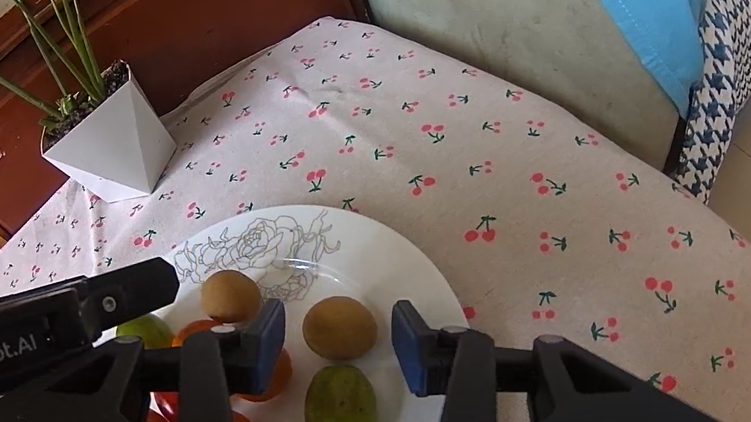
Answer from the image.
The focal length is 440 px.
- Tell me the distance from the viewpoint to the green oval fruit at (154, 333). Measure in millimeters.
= 197
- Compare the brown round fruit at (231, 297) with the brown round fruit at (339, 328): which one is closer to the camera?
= brown round fruit at (339, 328)
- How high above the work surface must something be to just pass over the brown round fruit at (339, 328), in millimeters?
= 27
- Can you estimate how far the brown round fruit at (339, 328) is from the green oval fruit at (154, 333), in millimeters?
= 95
